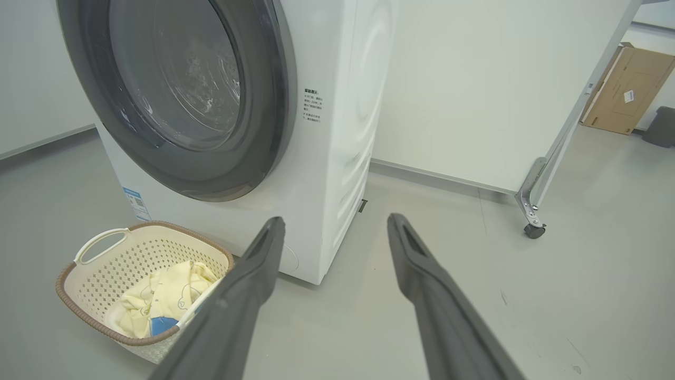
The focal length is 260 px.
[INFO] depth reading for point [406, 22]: 811mm
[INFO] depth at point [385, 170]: 1189mm
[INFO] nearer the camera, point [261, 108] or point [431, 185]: point [261, 108]
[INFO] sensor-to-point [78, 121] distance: 1093mm
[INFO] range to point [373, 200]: 983mm
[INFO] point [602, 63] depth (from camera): 739mm
